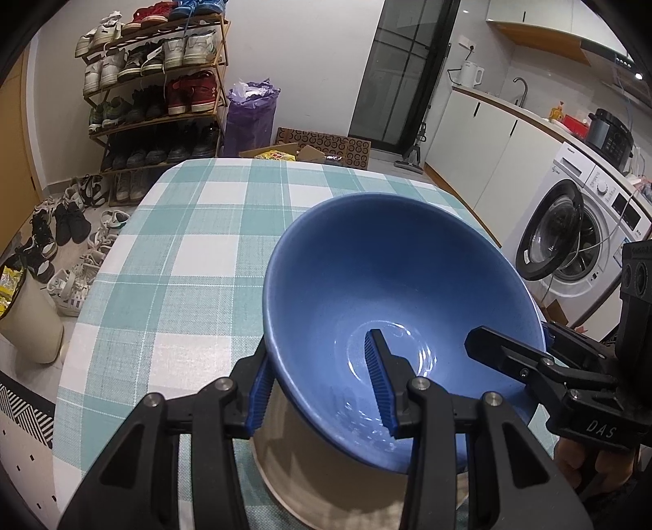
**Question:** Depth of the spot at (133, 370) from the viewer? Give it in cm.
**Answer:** 16.1cm

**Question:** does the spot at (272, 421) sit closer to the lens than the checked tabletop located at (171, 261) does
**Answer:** yes

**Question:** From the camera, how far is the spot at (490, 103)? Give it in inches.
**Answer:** 43.9in

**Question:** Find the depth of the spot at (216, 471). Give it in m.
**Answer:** 0.041m

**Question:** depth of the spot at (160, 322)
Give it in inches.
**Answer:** 7.9in

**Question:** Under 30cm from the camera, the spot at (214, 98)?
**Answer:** no

